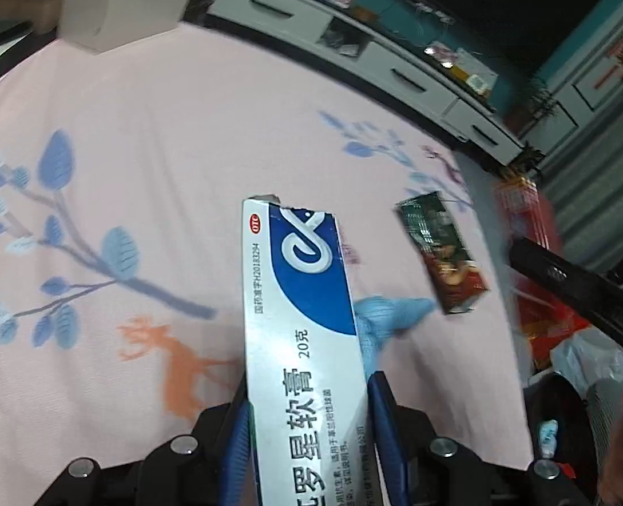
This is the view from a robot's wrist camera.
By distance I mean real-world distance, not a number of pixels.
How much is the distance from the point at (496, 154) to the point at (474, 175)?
0.29 metres
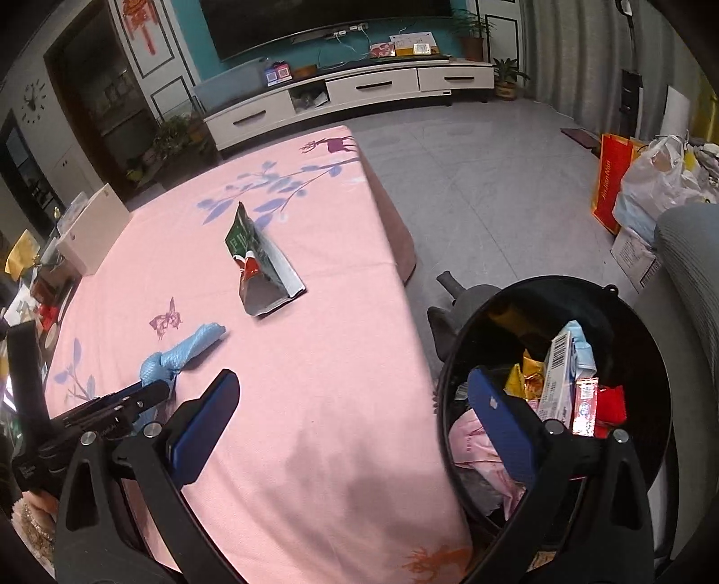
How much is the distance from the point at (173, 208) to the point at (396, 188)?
0.80 metres
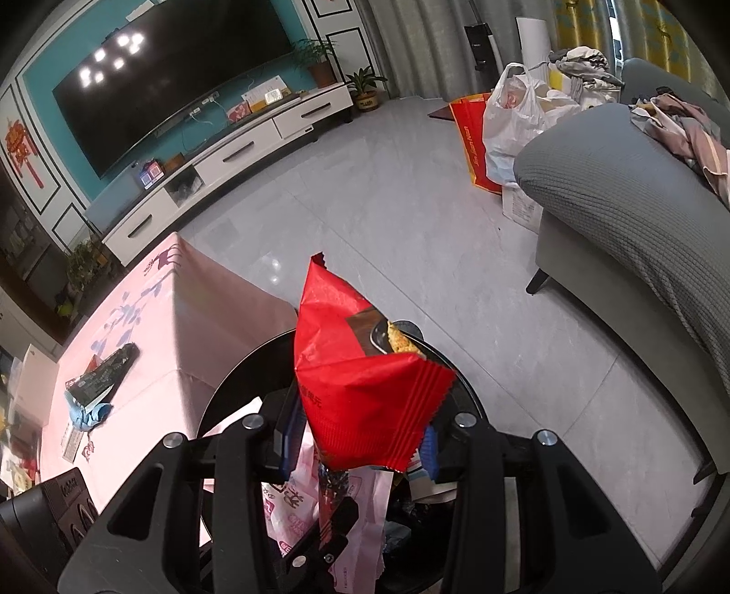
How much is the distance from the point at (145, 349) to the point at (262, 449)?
0.34 metres
